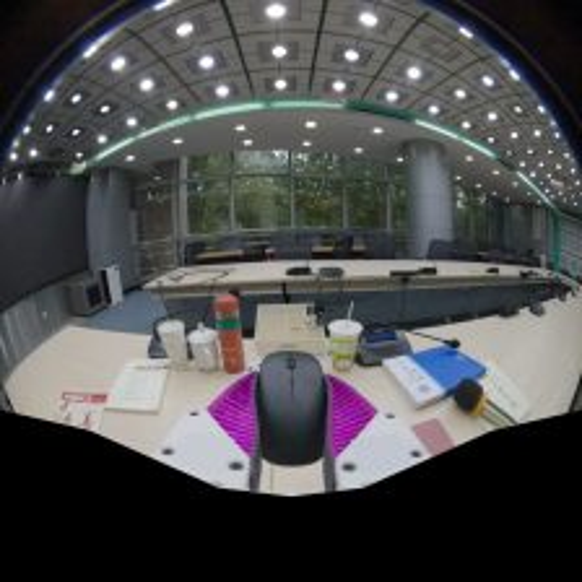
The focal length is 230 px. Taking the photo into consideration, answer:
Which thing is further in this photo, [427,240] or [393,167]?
[393,167]

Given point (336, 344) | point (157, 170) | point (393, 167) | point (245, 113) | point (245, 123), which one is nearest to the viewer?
point (336, 344)

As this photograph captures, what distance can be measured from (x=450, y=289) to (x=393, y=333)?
77.81 inches

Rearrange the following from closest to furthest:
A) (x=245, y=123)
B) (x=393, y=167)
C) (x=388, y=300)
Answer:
(x=388, y=300) → (x=245, y=123) → (x=393, y=167)

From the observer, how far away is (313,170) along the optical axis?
4928 mm

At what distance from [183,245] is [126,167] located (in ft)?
8.558

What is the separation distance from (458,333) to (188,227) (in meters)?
5.492

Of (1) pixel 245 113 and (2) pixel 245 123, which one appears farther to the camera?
(2) pixel 245 123

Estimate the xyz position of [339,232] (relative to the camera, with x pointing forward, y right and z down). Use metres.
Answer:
(5.419, 1.177, -1.424)

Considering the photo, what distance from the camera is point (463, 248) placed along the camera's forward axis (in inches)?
131.12

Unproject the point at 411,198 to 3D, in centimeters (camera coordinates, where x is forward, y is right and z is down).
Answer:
(357.9, 225.4, -171.2)

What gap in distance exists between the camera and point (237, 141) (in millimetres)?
3772

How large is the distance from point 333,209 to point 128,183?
524.0cm

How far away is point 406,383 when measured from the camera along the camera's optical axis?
1.603 feet

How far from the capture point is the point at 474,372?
44.9cm

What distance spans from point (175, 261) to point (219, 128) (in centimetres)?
324.3

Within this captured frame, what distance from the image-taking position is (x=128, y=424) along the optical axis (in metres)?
0.354

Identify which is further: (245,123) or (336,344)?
(245,123)

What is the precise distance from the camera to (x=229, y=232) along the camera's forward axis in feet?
16.669

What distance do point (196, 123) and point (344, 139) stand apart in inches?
111.05

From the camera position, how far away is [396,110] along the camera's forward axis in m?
2.393

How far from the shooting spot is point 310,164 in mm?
4881

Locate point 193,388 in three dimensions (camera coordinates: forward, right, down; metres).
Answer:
(0.533, -0.264, 0.265)
